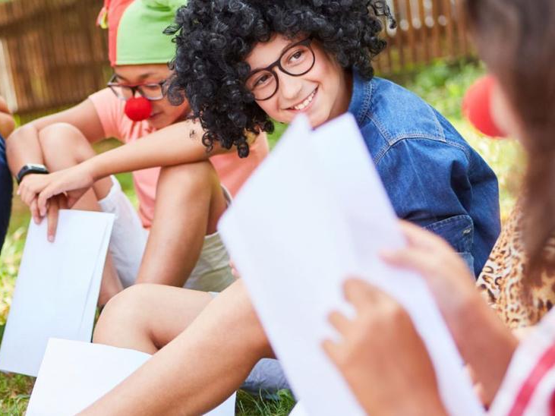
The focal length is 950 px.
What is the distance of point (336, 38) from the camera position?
1998mm

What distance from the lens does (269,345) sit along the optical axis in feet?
5.23

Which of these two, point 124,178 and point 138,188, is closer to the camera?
point 138,188

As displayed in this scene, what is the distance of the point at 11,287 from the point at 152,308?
5.06 feet

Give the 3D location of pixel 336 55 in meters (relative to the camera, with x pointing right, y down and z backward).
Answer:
(0.12, -0.32, -2.01)

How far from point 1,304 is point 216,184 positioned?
1.09m

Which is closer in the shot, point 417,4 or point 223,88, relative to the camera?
point 223,88

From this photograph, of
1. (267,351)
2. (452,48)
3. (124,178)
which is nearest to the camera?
(267,351)

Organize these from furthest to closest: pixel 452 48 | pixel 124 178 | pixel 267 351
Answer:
pixel 452 48 > pixel 124 178 > pixel 267 351

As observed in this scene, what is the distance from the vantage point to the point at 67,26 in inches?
297

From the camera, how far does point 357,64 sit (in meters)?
2.03

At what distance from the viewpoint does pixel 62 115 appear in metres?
2.71

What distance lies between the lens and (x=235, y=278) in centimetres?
248

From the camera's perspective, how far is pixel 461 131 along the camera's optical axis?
14.1 ft

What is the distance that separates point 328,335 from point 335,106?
1.08 metres

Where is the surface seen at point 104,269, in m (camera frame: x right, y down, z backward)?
(-0.45, 0.16, -2.44)

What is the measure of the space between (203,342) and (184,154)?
0.76m

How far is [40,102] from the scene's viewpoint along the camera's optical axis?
7.84 metres

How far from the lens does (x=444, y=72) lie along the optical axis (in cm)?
659

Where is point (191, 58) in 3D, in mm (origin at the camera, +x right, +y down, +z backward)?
(-189, -330, -2086)

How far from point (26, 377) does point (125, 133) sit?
0.77m

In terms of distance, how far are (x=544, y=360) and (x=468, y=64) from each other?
591cm

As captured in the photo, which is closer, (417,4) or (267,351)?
(267,351)
